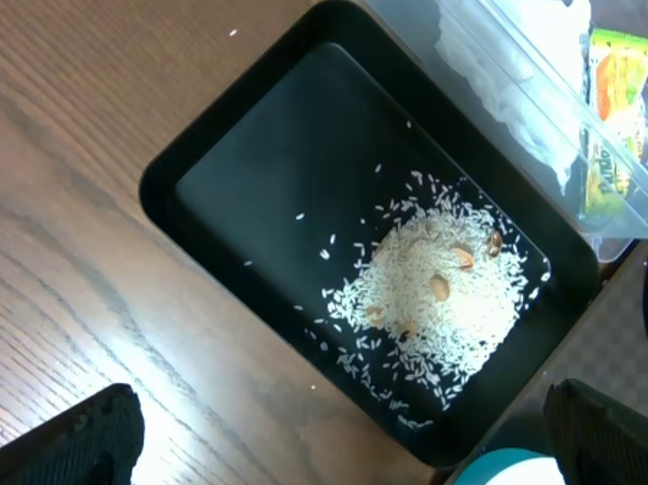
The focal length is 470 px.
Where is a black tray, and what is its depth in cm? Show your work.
Position in the image: (266, 170)
Opposite edges: (230, 88), (527, 384)
Size in the image = √((527 − 230)² + (384 − 88)²) = 419 px
Real size ≈ 28.3 cm
Depth = focal length × real size / size in the image = 470 × 28.3 / 419 = 31.7 cm
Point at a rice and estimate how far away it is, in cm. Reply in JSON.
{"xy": [431, 293], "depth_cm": 34.0}
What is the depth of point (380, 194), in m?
0.336
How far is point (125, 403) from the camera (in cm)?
9.0
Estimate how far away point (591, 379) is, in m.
0.366
